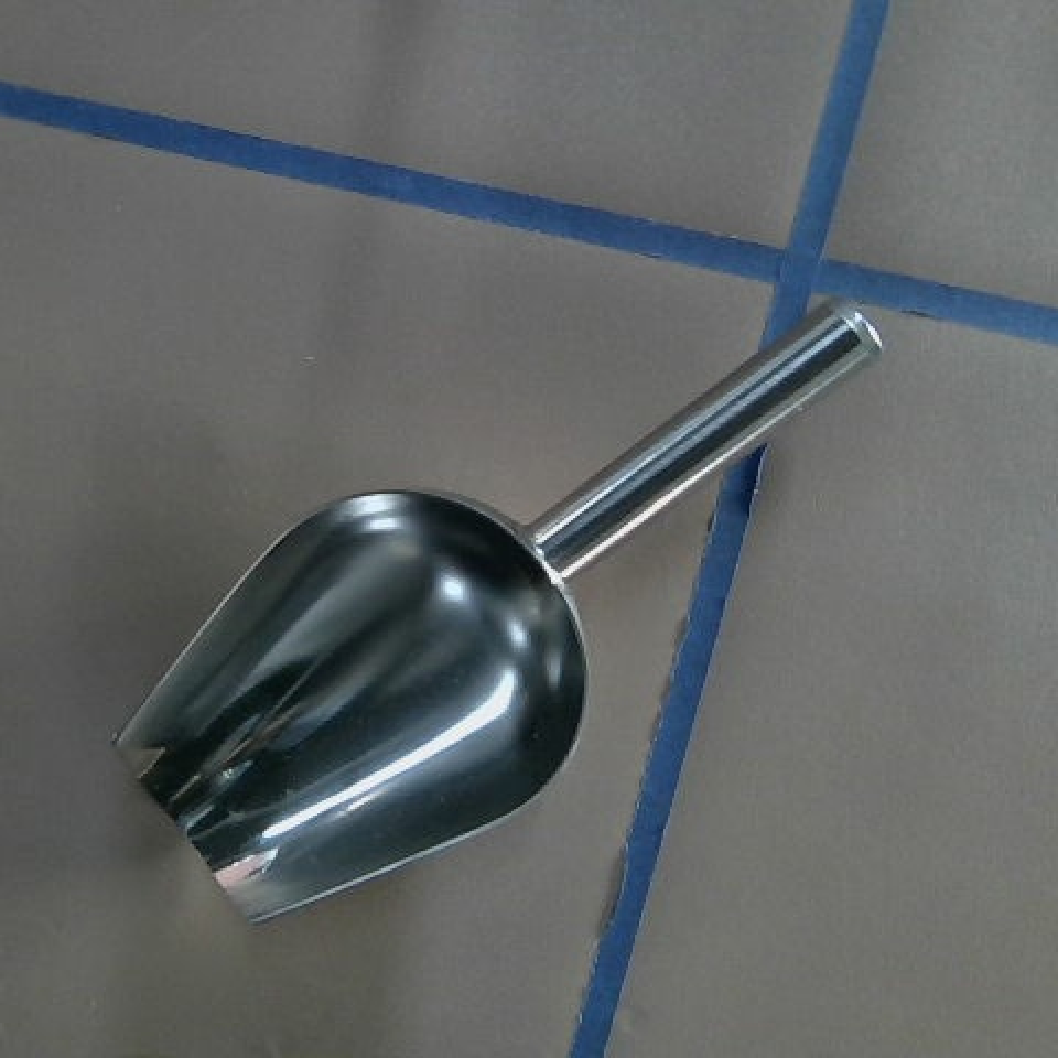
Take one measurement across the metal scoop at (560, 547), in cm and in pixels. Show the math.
Real size ≈ 23.9 cm
Opposite edges: (188, 836), (859, 316)
Size in the image = √((859 - 188)² + (836 - 316)²) = 849 px
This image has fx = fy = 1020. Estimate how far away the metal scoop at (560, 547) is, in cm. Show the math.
Distance = focal length × real size / size in the image = 1020 × 23.9 / 849 = 28.7 cm
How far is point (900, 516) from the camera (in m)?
0.297
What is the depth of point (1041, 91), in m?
0.286
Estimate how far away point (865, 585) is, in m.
0.299
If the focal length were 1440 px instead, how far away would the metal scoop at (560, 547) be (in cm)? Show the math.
Distance = focal length × real size / size in the image = 1440 × 23.9 / 849 = 40.5 cm
